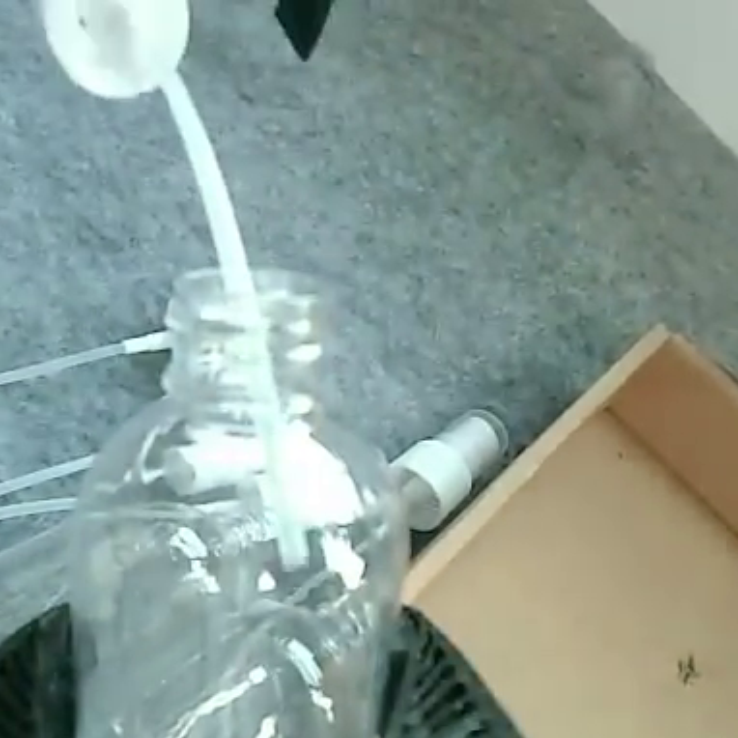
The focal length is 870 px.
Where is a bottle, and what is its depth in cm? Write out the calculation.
Location: (234, 665)
Edges: (71, 597), (399, 602)
Span in pixels = sqrt((399 - 71)^2 + (602 - 597)^2) = 328 px
Physical span ≈ 4.7 cm
Distance = focal length * physical span / span in pixels = 870 * 4.7 / 328 = 12.5 cm
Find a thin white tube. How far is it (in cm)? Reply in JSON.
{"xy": [35, 507], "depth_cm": 23.4}
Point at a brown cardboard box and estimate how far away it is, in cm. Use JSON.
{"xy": [642, 588], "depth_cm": 27.5}
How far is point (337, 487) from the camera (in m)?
0.122
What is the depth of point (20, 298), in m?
0.260
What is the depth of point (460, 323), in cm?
30.4
